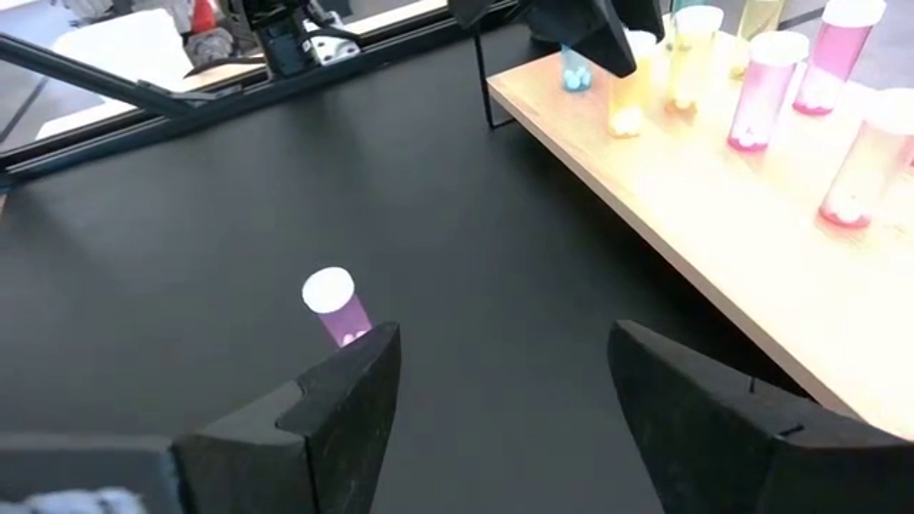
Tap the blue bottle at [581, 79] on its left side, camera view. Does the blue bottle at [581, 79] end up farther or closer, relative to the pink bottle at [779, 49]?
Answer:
closer
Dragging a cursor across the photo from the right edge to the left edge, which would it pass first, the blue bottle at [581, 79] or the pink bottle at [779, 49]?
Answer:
the pink bottle
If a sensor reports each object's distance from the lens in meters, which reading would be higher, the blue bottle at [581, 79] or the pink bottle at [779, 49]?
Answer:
the blue bottle
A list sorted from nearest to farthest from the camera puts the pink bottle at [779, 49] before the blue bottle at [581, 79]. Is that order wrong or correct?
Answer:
correct
